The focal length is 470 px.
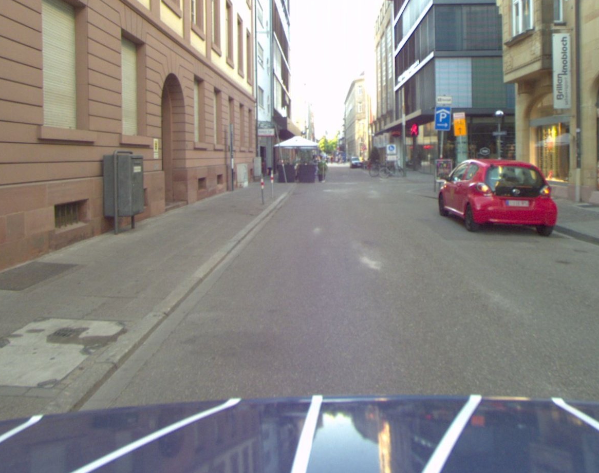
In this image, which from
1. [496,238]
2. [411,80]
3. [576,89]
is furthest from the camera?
[411,80]

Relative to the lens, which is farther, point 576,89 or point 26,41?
point 576,89

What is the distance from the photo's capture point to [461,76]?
89.7 feet

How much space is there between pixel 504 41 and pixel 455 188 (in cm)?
877

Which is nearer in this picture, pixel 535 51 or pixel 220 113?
pixel 535 51

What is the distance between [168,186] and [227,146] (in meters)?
6.26

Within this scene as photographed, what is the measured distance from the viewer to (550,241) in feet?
28.9

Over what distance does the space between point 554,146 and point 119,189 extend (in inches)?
541

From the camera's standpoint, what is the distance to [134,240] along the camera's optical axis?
8.93m

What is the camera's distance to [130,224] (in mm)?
9250

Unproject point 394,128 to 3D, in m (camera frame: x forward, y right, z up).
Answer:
(41.16, 8.77, 9.92)

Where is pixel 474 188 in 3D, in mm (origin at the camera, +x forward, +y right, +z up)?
(8930, 3439, 970)

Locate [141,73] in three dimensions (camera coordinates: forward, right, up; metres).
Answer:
(10.40, -3.60, 3.77)

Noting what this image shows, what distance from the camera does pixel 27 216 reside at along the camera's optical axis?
6595mm

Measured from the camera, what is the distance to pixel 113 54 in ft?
29.1

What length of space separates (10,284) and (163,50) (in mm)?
7630

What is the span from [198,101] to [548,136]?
12293 mm

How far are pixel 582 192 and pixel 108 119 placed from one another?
12150mm

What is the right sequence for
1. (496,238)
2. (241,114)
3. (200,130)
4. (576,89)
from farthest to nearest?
(241,114) → (200,130) → (576,89) → (496,238)

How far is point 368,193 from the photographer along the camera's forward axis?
18866 mm

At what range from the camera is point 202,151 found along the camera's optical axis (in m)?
15.3

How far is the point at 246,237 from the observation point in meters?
9.68

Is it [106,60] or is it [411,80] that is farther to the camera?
[411,80]
